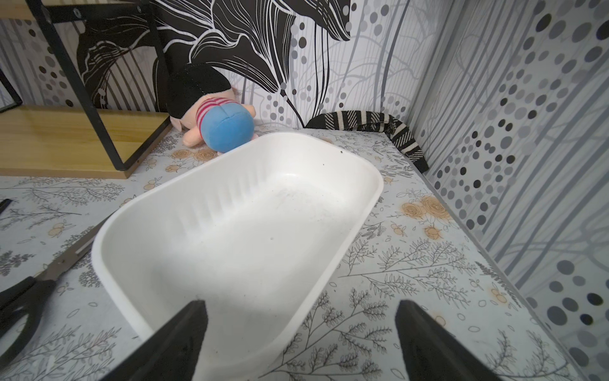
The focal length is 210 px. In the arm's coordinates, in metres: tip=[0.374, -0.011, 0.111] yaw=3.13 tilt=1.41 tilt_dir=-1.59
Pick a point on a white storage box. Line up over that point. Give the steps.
White storage box: pixel (239, 236)
Where the gripper would land: (297, 341)
Gap right in the picture ~ -0.063 m
Gap up in the picture ~ 0.116 m
Picture right, in the arm's axes = (cos(yaw), sin(yaw)) = (cos(3.13), sin(3.13)) = (-1.000, 0.012)
Picture up, in the arm's axes = (-sin(yaw), cos(yaw)) = (-0.012, -1.000)
Move = gap right * picture right + gap up * picture up = -0.063 * (-1.000, 0.012) + 0.116 * (-0.012, -1.000) = (0.062, -0.117) m
Goal = tip + move = (0.374, -0.011) + (0.062, -0.117) = (0.436, -0.128) m
Distance to move = sqrt(0.062**2 + (-0.117)**2) = 0.132 m
Lined up before moving (within 0.02 m)? 0.132 >= 0.02, so no
